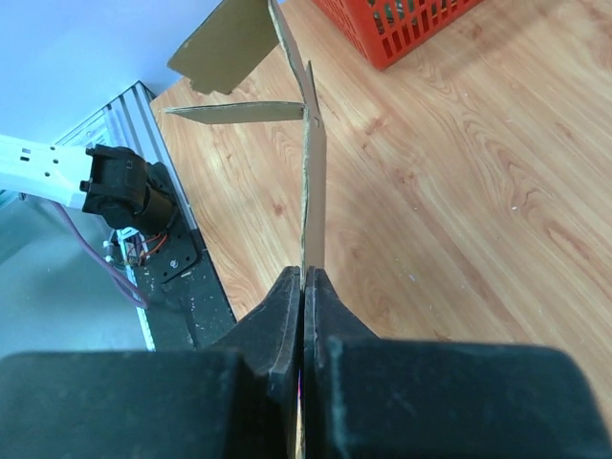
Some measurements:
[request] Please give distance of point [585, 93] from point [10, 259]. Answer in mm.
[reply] 899
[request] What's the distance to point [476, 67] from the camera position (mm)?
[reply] 520
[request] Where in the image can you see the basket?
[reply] [388, 23]
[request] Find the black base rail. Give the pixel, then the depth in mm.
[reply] [188, 277], 563 millimeters
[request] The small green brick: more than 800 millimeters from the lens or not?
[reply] Not found
